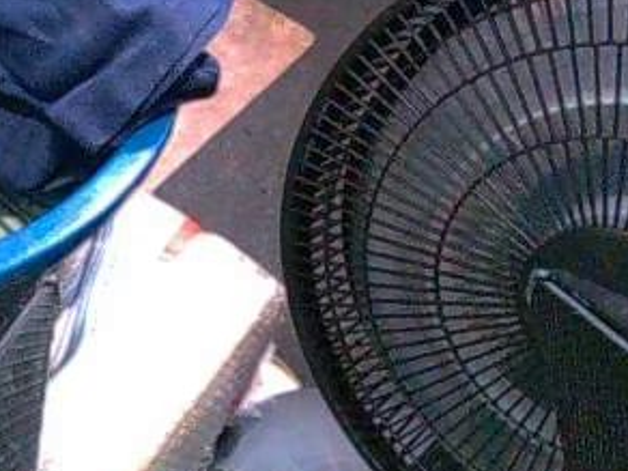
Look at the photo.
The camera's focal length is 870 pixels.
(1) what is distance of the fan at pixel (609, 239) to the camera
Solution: Around 410 mm.
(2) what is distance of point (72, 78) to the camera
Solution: Around 336 mm.
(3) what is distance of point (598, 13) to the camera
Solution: Around 380 mm.
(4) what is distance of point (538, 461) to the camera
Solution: Around 475 mm.
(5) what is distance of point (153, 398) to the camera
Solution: Around 612 mm.
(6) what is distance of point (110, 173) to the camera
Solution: Around 321 mm.
